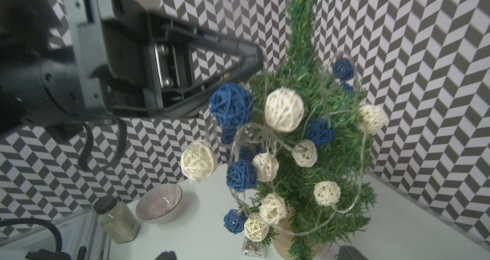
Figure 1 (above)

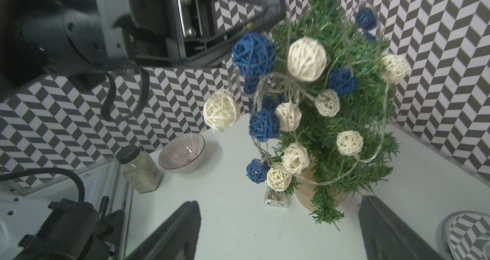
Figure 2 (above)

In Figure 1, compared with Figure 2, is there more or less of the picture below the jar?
less
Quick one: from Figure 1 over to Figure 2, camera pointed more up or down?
down
